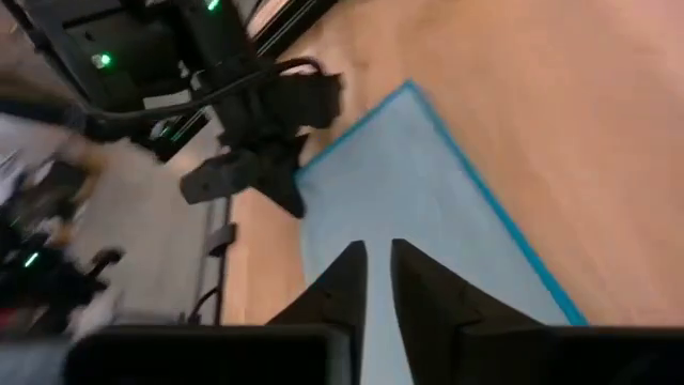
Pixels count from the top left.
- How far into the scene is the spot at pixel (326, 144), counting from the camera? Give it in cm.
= 37.5
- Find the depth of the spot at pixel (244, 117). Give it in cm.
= 29.1
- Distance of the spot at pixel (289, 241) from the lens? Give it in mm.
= 359
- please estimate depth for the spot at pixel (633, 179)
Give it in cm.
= 18.0
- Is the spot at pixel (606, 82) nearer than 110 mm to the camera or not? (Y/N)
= N
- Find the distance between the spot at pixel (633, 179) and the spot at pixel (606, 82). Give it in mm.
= 65
